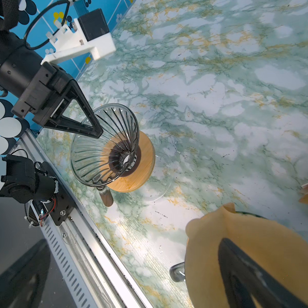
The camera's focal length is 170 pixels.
**Question:** Does the coffee filter at 209,234 lie left or right of the jaws?
[A] left
[B] right
**Answer:** B

**Question:** How far forward along the tool axis does the coffee filter at 209,234 sit relative to the gripper's fingertips?
[A] 8 cm
[B] 4 cm
[C] 17 cm
**Answer:** B

